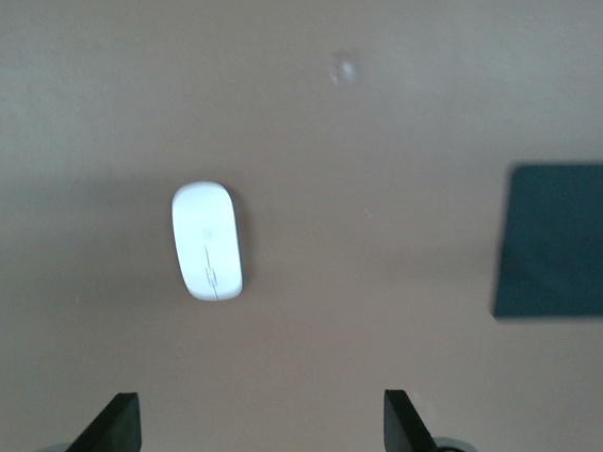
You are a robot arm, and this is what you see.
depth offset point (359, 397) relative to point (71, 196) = 6 centimetres
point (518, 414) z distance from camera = 46 centimetres
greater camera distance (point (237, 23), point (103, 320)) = Point (103, 320)
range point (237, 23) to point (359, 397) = 39 centimetres
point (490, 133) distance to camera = 38 centimetres
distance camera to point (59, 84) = 36 centimetres
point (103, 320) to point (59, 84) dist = 23 centimetres
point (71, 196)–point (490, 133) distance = 39 centimetres
